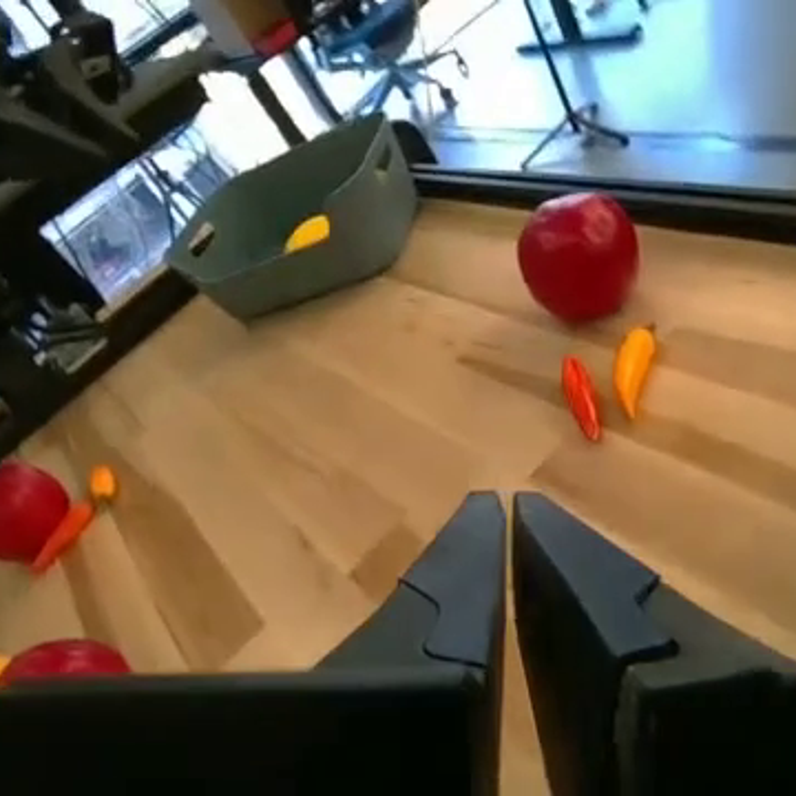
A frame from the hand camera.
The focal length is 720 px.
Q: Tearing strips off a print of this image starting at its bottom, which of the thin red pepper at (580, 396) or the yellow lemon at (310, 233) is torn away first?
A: the thin red pepper
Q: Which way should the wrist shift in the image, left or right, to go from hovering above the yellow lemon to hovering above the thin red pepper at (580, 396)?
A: right
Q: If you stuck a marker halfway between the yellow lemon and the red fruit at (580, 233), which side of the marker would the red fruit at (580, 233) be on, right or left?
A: right
